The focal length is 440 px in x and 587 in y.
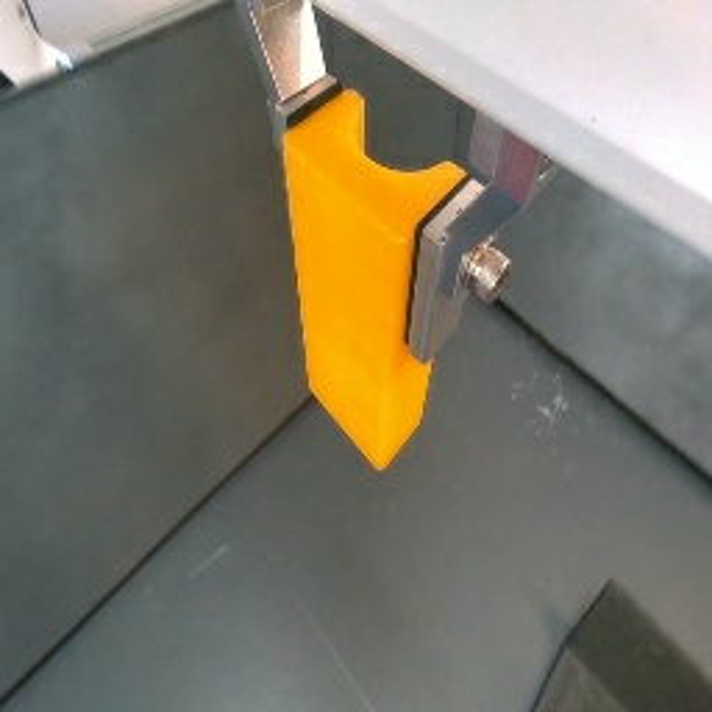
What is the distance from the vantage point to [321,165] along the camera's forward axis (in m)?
0.120

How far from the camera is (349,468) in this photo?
12.43 inches

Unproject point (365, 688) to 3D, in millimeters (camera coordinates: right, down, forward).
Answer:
(10, 145, 251)

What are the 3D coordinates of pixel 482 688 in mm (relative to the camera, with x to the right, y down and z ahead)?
(79, 146, 252)

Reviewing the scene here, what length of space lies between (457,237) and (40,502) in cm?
26.0

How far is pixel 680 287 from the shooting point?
31.7 centimetres

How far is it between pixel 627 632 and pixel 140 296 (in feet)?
1.052

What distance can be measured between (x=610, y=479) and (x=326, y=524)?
0.208 m

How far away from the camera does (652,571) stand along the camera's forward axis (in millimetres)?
284

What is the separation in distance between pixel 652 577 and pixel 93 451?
0.360 metres

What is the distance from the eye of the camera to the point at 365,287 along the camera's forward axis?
127 millimetres

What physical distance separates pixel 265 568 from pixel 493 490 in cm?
16.3

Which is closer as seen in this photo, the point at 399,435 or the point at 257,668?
the point at 399,435

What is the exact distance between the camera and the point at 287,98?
12.5 cm

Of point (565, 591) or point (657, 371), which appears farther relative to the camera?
point (657, 371)

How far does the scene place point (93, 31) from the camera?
0.612 meters

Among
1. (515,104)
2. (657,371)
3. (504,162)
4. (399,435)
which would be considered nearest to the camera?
(515,104)

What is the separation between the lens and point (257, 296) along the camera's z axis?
30.9 centimetres

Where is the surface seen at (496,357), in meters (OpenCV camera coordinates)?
(0.125, 0.001, 0.365)

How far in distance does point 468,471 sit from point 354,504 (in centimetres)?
8.6

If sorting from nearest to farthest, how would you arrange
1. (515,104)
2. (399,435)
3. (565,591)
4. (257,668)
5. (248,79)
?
(515,104), (399,435), (257,668), (565,591), (248,79)

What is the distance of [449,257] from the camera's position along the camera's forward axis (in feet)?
0.347
